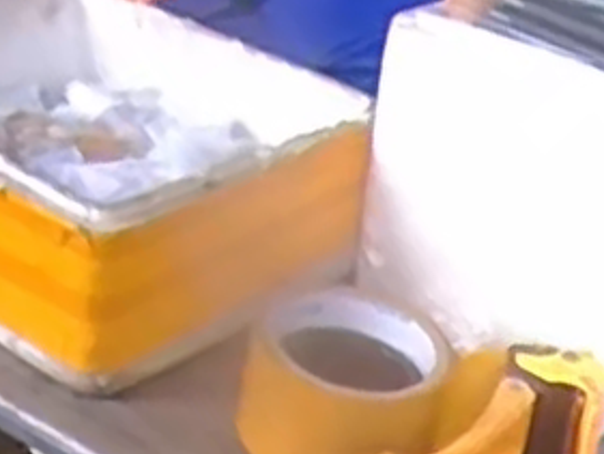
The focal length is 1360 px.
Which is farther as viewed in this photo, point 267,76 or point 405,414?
point 267,76

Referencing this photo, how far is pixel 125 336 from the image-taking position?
2.195 ft

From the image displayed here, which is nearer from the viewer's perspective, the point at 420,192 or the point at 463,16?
the point at 463,16

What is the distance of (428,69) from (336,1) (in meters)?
0.241

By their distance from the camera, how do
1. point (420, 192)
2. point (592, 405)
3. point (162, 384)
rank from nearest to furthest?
point (592, 405)
point (162, 384)
point (420, 192)

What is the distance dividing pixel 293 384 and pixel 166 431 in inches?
3.09

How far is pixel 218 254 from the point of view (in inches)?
26.34

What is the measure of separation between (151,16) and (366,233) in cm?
21.1

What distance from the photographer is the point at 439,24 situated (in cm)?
70.3

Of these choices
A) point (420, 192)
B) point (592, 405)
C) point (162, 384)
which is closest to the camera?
point (592, 405)

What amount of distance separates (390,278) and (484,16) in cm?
17.7

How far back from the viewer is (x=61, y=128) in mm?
841

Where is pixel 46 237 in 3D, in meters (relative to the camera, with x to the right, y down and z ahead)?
(-0.120, 0.005, 0.637)

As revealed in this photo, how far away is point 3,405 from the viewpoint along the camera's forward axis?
661mm

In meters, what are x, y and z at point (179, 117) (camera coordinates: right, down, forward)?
(-0.079, -0.070, 0.879)

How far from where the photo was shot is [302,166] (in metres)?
0.731

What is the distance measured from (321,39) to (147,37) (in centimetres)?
14.6

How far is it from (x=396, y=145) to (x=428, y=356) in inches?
5.58

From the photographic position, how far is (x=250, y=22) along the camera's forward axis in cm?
95.4

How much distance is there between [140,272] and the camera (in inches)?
25.10

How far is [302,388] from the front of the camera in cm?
62.5

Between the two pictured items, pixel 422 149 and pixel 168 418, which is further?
pixel 422 149

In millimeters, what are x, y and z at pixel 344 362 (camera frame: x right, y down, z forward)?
(21, 67, 671)
